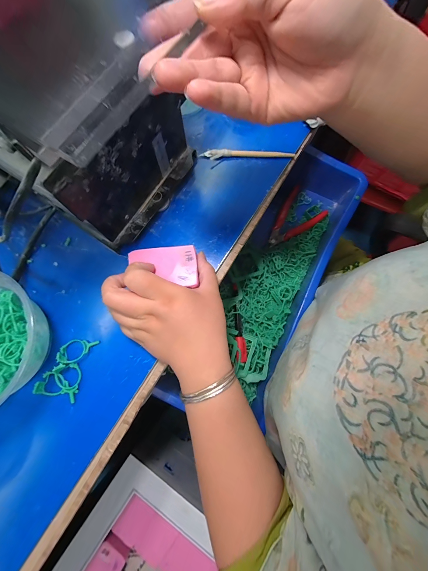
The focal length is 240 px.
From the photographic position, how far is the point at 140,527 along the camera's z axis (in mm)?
378

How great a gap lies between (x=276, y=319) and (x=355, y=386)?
0.207 metres

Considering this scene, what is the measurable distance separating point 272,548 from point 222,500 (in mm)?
52

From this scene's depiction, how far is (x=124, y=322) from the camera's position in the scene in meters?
0.223

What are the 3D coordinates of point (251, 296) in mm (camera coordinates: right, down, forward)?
(61, 18, 388)

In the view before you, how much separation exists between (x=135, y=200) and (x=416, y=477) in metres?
0.309

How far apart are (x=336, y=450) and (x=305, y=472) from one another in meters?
0.035

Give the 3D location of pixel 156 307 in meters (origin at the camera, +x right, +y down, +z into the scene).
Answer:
(-0.052, 0.020, 0.214)

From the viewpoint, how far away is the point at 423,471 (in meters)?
0.131

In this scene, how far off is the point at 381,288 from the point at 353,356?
61 millimetres

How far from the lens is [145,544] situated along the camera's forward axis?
0.367m

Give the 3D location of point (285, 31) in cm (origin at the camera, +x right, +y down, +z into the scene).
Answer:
(3.8, -13.7, 12.8)

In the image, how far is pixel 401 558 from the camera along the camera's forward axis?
4.61 inches

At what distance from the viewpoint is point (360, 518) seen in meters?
0.133

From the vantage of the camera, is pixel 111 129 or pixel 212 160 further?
pixel 212 160

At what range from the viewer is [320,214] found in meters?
0.418

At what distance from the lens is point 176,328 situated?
215mm

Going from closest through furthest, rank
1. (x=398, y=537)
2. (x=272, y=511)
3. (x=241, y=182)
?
(x=398, y=537)
(x=272, y=511)
(x=241, y=182)

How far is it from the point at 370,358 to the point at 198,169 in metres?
0.277

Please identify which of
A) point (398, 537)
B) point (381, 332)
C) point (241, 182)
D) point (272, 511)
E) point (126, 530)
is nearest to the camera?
point (398, 537)

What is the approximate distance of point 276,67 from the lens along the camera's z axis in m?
0.150

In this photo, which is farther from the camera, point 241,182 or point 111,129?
point 241,182
